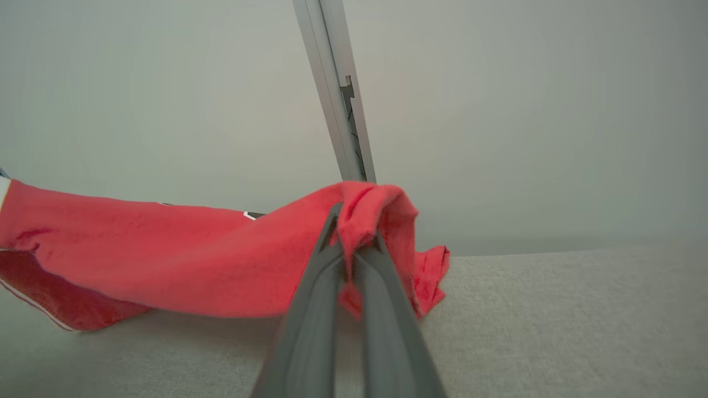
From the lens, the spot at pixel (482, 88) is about 0.396 metres away.
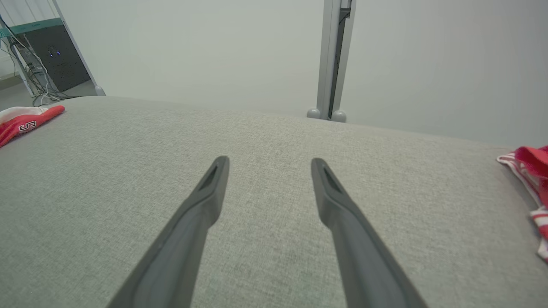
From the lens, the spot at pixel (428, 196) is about 0.185 metres away.
